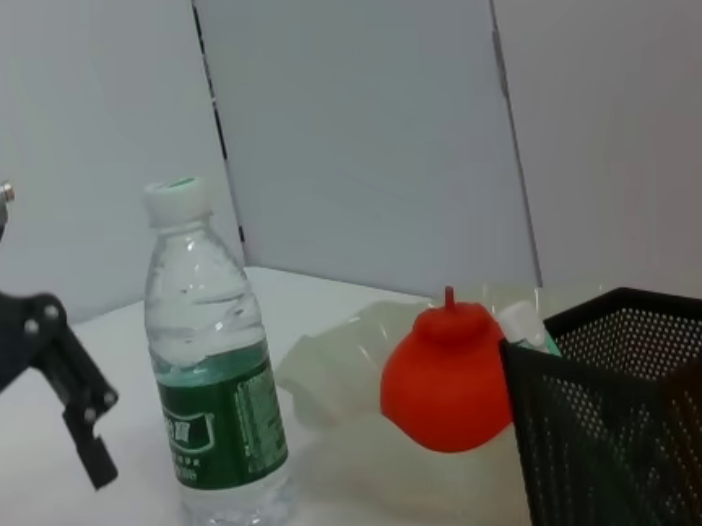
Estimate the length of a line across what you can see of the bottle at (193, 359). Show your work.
True span ≈ 5.9 cm
Edge pixels: (153, 367), (268, 345)
Span in the image = √((268 − 153)² + (367 − 345)²) = 117 px
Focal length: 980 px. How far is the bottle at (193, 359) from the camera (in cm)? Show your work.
Depth = focal length × true span / span in the image = 980 × 5.9 / 117 = 49.4 cm
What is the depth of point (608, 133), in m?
0.632
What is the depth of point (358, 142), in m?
0.852
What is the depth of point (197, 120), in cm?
103.3
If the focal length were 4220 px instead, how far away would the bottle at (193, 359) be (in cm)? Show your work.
Depth = focal length × true span / span in the image = 4220 × 5.9 / 117 = 212.8 cm
